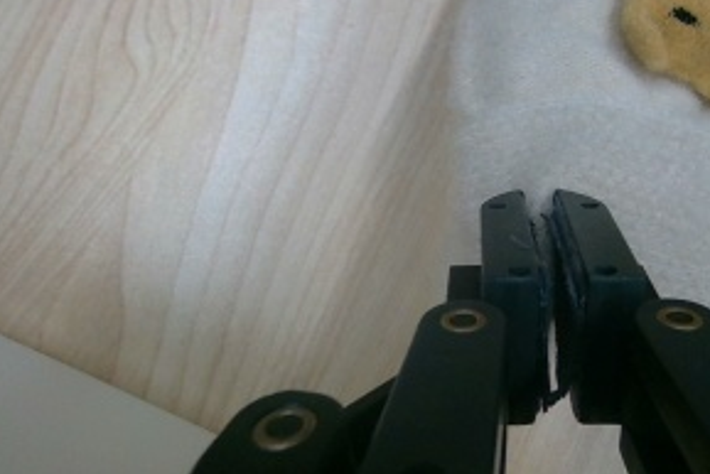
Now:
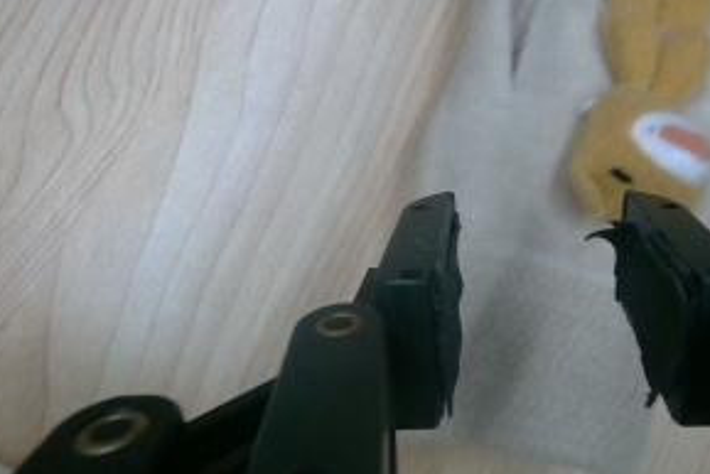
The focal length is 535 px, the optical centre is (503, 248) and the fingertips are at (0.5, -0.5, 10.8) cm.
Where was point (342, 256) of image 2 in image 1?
[392, 186]
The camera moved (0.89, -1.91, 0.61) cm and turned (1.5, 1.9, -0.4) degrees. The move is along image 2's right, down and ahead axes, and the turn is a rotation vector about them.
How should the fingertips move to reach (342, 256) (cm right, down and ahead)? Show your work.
In image 1: (392, 186)
Lens distortion: small
Without the rotation = (392, 186) rotated by (-1.5, -1.9, 0.4) degrees = (374, 199)
Disparity in y = 199 - 256 = -57 px
Pixels from centre = 199 - 248 = -49 px
Depth = (focal length * move down - pixels from centre * move ahead) / disparity = (535 * (-1.91) - (-49) * 0.61) / (-57) = (-1021.85 - (-29.89)) / (-57) = -991.96 / (-57) = 17.4 cm
Right of the camera = (x - centre x) * depth / focal length = (342 - 503) * 17.4 / 535 = -5.2 cm
Down from the camera = (y - centre y) * depth / focal length = (256 - 248) * 17.4 / 535 = 0.3 cm
From the fingertips = (right, down, depth) - fingertips = (-5.2, 0.3, 17.4) - (0.5, -0.5, 10.8) = (-5.7, 0.8, 6.6) cm
Between the fingers? no
